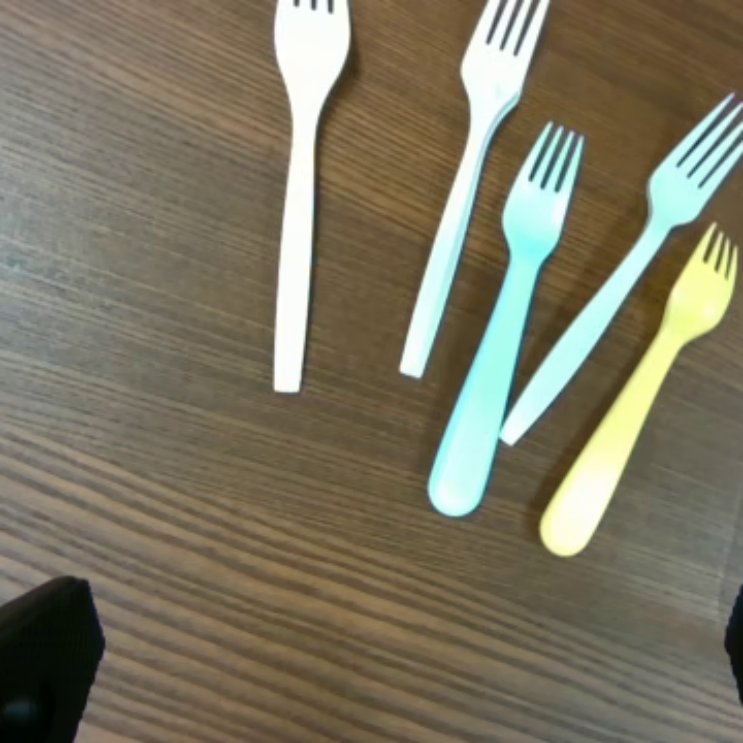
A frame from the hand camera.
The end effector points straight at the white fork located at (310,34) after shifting 4.0 cm to the left and 7.6 cm up.
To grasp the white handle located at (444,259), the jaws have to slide right.
